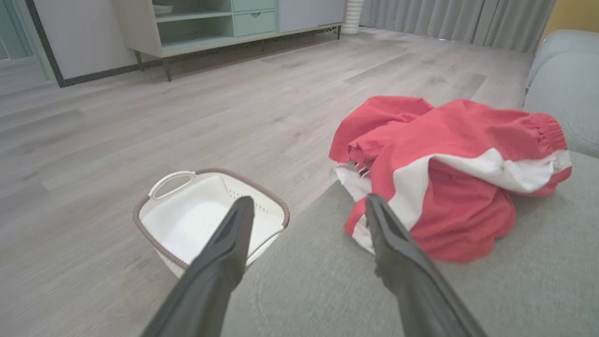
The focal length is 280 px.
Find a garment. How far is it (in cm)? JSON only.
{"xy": [443, 157], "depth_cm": 21.0}
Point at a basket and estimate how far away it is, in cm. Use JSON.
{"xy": [178, 216], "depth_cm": 64.7}
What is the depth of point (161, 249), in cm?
49.1
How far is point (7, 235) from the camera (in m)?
0.698
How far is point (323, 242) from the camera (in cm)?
26.3
